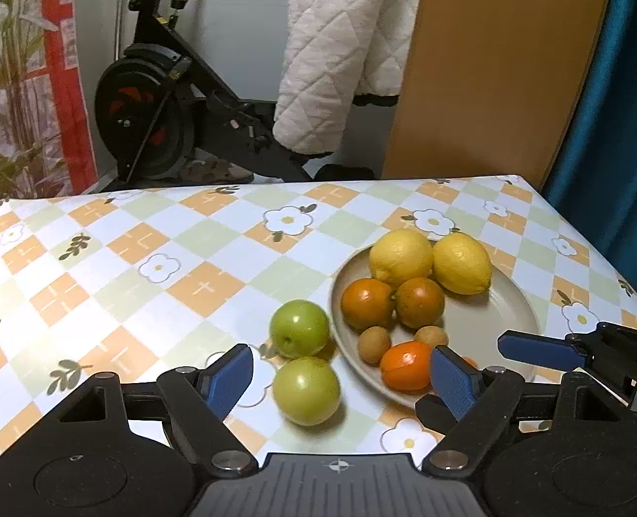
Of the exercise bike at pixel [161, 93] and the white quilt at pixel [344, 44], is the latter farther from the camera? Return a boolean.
false
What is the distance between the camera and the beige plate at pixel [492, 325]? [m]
0.322 m
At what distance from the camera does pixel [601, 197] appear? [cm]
53.3 cm
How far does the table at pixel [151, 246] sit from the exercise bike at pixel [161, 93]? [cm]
87.5 cm
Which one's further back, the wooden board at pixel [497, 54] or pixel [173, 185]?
pixel [173, 185]
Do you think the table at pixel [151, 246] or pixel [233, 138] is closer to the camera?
the table at pixel [151, 246]
